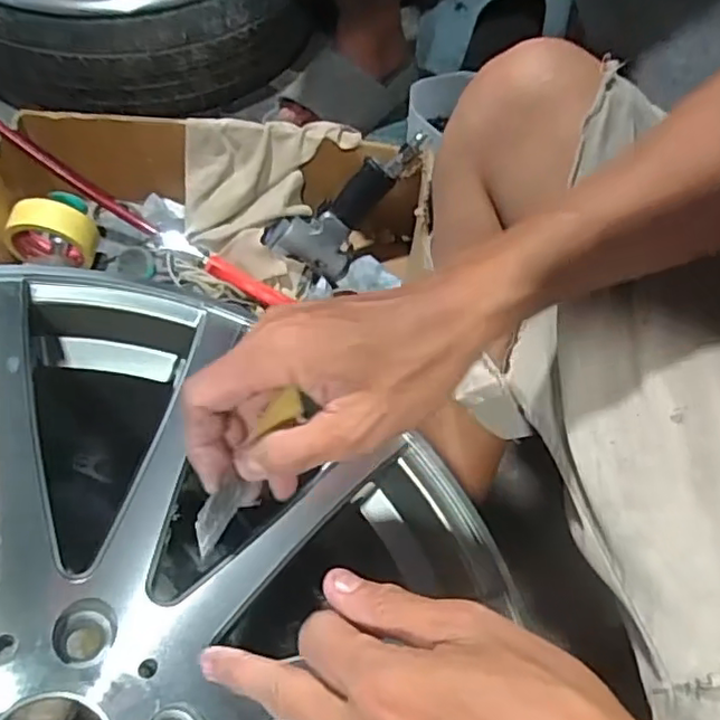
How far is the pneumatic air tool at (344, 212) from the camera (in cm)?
79.5
